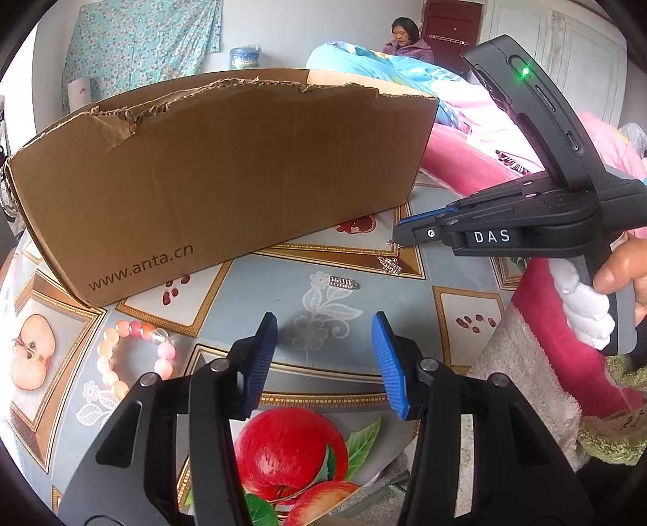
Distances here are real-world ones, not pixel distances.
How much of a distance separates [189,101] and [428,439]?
0.478ft

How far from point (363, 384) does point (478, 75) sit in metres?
0.168

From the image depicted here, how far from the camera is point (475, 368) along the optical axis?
0.123 meters

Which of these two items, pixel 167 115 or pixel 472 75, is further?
pixel 472 75

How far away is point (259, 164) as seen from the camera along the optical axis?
12.6 centimetres

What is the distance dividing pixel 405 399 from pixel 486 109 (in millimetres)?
658

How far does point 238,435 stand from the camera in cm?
8.6

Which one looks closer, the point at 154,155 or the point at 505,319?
the point at 154,155

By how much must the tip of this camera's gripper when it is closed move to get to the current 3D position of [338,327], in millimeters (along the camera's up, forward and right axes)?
(-5, 6, 7)

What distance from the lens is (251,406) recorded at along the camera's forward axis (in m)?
0.070

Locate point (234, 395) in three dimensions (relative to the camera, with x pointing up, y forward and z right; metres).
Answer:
(-0.044, 0.067, -0.029)

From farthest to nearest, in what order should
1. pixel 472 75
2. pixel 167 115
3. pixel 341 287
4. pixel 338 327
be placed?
pixel 472 75
pixel 341 287
pixel 338 327
pixel 167 115

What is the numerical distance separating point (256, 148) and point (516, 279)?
0.764 feet

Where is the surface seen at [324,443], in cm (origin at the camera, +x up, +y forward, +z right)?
(-8.4, 8.9, -0.1)

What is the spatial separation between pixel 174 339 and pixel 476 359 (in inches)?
7.18

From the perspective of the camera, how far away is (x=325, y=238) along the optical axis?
0.624 feet

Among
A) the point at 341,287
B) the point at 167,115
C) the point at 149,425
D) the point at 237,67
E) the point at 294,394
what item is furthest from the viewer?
the point at 237,67

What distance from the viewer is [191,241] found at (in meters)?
0.132

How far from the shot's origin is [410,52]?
1.231m

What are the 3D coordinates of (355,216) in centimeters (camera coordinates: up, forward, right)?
(3.6, 20.9, 2.6)

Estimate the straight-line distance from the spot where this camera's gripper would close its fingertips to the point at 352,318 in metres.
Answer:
0.020

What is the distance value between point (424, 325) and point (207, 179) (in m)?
0.152

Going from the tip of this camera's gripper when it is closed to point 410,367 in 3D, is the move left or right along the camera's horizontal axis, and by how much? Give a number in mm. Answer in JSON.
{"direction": "right", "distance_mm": 30}

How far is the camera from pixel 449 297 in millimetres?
163

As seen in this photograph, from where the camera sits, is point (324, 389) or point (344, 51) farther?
point (344, 51)

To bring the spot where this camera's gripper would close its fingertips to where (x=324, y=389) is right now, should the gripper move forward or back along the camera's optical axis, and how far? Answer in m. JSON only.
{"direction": "back", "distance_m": 0.021}

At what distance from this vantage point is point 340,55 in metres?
0.433
